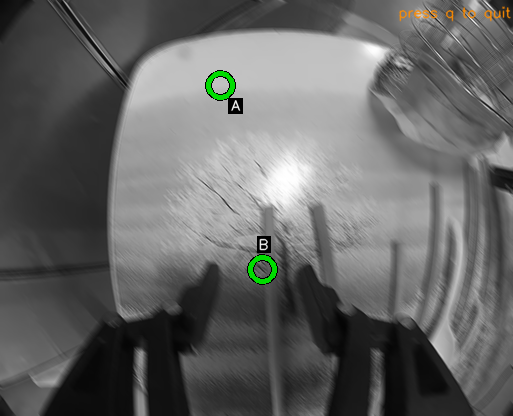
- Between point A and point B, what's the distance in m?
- 0.161 meters.
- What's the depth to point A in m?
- 0.164 meters.
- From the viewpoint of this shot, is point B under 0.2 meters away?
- Yes.
